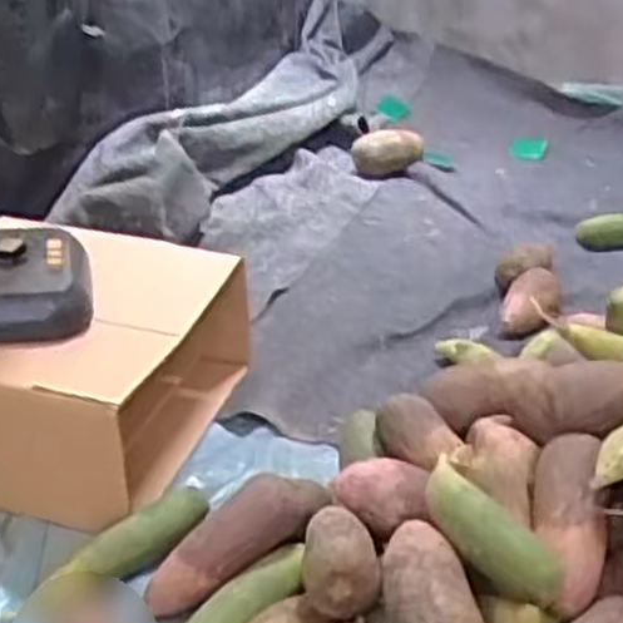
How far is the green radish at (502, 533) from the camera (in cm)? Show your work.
Edge pixels: (427, 479), (555, 600)
Real size ≈ 15.9 cm
Apparent size = √((555 − 427)² + (600 − 479)²) = 176 px
Focal length ≈ 990 px
Distance = focal length × real size ÷ apparent size = 990 × 15.9 ÷ 176 = 89.4 cm
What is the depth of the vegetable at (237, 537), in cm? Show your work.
Edge pixels: (145, 603), (321, 485)
Real size ≈ 20.5 cm
Apparent size = √((321 − 145)² + (603 − 485)²) = 212 px
Distance = focal length × real size ÷ apparent size = 990 × 20.5 ÷ 212 = 95.7 cm
